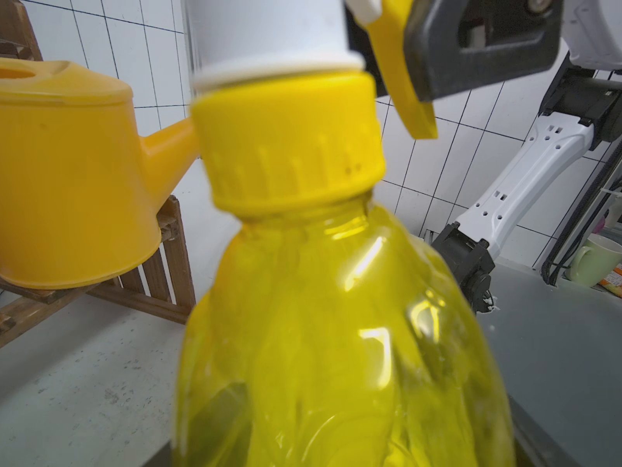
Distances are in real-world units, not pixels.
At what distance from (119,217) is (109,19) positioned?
1.983 feet

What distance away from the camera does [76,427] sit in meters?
0.261

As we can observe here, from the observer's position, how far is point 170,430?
0.860ft

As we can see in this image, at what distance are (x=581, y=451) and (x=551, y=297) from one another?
1.013 feet

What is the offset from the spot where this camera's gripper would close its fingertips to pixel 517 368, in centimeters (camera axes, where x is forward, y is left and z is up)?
(25.2, -29.0, -13.5)

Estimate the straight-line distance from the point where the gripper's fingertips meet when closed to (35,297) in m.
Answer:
0.208

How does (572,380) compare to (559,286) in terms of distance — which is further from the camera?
(559,286)

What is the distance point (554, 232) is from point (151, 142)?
0.737m

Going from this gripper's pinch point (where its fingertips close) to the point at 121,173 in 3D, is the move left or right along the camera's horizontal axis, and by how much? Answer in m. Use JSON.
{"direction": "left", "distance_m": 0.130}

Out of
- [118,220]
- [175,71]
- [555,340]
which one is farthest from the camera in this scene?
[175,71]

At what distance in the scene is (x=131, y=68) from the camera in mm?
638

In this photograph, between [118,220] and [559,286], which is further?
[559,286]

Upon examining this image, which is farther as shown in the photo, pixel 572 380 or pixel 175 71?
pixel 175 71

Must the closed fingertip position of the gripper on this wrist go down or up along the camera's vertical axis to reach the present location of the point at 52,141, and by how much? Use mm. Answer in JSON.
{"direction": "up", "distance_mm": 94}

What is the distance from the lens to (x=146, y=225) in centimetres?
21.2

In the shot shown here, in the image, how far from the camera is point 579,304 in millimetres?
483

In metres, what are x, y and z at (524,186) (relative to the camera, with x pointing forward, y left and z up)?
(0.302, -0.273, 0.056)

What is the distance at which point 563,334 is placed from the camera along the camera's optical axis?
409mm

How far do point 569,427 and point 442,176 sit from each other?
0.469m

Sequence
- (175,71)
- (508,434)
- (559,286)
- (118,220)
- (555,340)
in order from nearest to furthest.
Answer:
1. (508,434)
2. (118,220)
3. (555,340)
4. (559,286)
5. (175,71)

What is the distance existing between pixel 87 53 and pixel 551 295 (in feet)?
3.463

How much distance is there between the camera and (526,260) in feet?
1.873

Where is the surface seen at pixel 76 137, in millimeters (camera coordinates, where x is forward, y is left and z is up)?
(156, 123, 48)

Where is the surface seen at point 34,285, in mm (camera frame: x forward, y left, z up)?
(188, 171, -31)

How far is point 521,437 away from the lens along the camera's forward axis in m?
0.055

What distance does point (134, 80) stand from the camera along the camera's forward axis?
651mm

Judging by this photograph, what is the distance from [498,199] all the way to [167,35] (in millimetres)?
787
